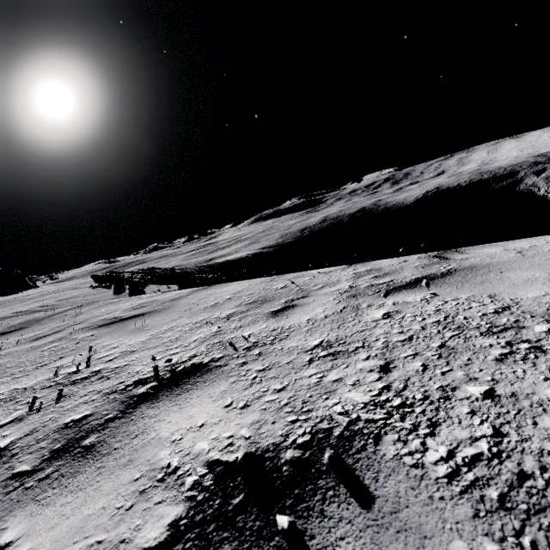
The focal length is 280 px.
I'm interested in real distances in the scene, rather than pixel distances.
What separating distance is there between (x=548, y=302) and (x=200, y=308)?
349cm

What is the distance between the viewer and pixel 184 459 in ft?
3.25

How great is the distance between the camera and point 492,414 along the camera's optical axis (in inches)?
33.1

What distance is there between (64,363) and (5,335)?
4.56m

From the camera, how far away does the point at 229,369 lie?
1.65m

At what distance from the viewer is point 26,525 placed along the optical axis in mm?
902

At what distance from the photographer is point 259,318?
106 inches

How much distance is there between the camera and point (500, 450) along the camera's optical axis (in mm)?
721

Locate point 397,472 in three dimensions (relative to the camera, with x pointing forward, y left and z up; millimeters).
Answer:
(740, -330, -531)

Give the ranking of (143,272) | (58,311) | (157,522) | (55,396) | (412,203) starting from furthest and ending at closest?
1. (412,203)
2. (143,272)
3. (58,311)
4. (55,396)
5. (157,522)

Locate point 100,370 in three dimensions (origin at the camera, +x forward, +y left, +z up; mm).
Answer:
(2213, 1400, -771)

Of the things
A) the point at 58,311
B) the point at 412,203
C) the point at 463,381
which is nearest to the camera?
the point at 463,381

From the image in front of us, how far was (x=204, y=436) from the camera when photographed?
108 cm

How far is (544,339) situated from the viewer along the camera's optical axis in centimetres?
118

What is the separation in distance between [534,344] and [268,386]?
1.17 metres

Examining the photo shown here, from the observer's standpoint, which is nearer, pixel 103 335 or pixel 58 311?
pixel 103 335

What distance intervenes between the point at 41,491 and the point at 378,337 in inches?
64.6

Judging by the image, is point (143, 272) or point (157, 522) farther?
point (143, 272)

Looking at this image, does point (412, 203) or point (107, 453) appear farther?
point (412, 203)

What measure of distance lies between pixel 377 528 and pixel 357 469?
0.15 m

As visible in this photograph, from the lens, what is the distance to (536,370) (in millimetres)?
990

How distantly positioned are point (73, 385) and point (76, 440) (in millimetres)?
921

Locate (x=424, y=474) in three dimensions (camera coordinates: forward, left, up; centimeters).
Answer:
(72, -39, -52)
